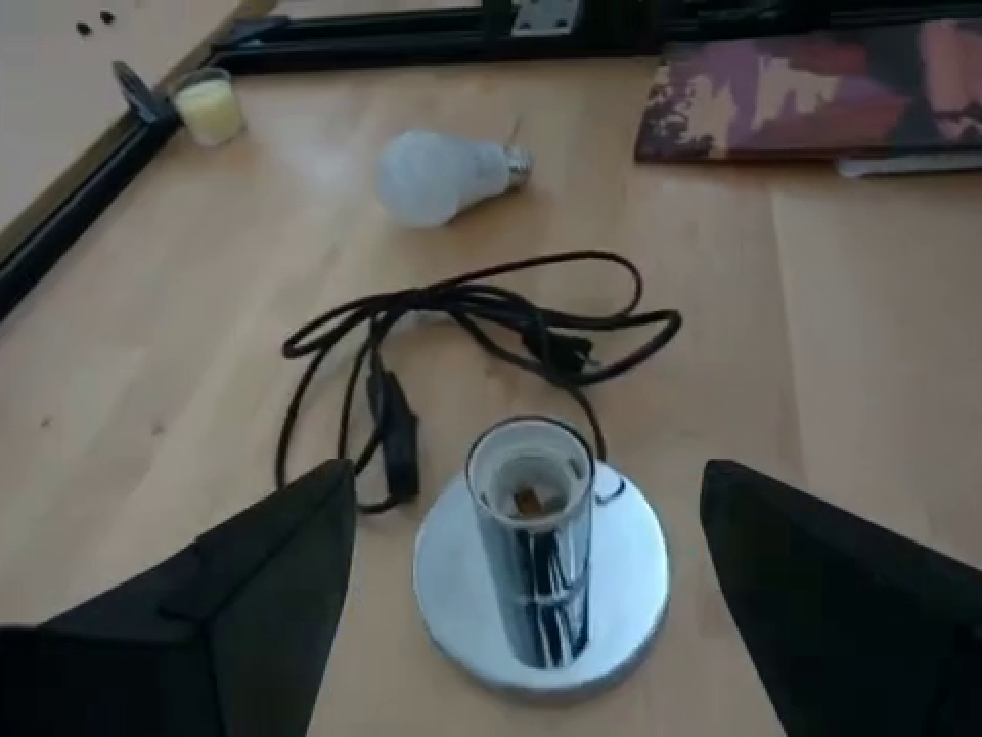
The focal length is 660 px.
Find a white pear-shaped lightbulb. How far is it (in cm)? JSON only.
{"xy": [442, 175], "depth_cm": 38.7}
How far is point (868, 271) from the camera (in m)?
0.338
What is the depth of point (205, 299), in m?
0.399
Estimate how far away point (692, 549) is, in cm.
26.0
